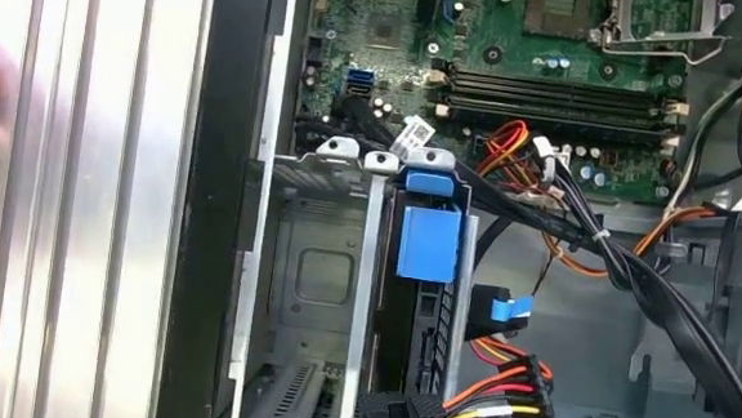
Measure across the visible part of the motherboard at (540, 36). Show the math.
True size ≈ 24.0 cm
Opposite edges: (313, 5), (692, 58)
Size in pixels = √((692 − 313)² + (58 − 5)²) = 383 px
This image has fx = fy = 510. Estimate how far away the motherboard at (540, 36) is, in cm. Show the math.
Distance from the camera = focal length × true size / size in pixels = 510 × 24.0 / 383 = 32.0 cm
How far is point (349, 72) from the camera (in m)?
0.326
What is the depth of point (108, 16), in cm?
35.3
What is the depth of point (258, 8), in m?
0.173
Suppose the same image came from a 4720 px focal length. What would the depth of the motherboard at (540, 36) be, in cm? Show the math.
Distance from the camera = focal length × true size / size in pixels = 4720 × 24.0 / 383 = 295.8 cm
